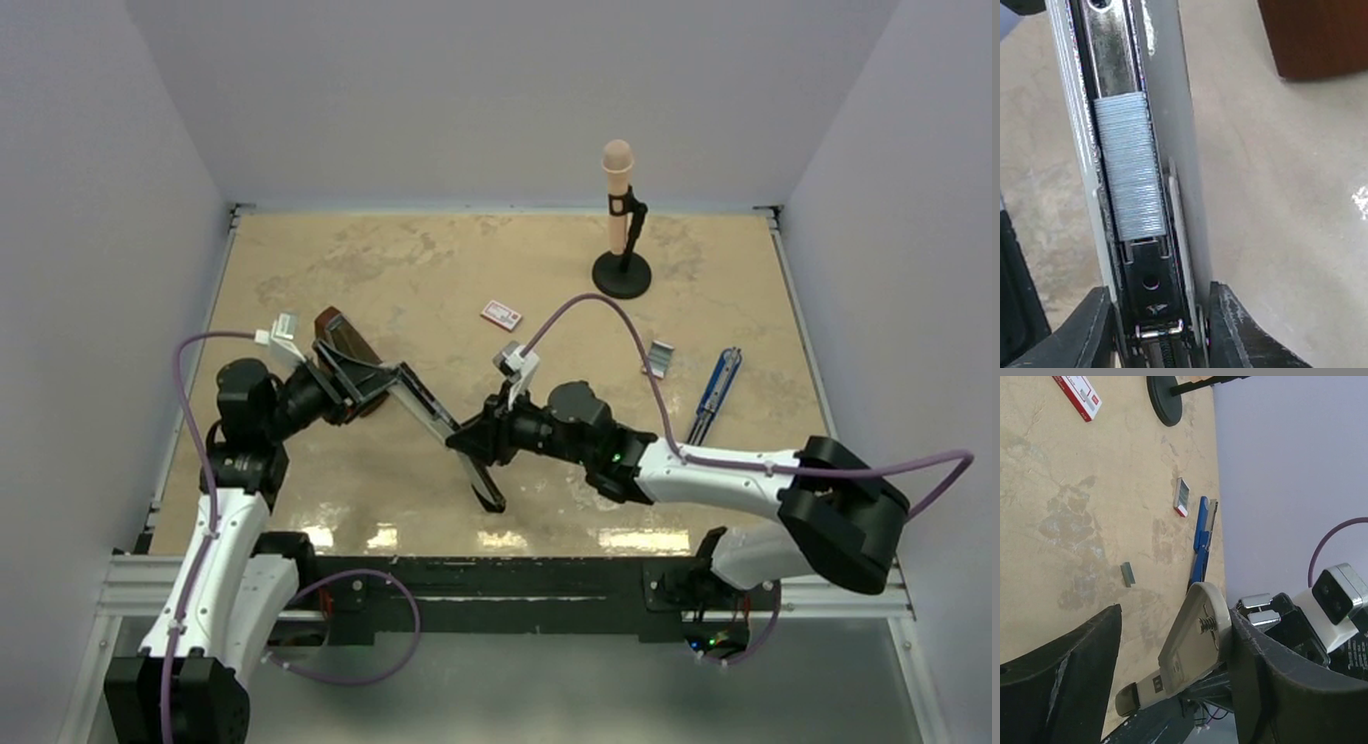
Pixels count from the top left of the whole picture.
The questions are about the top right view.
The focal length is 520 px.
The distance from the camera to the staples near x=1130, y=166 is 13 cm.
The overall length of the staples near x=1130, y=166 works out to 4 cm.
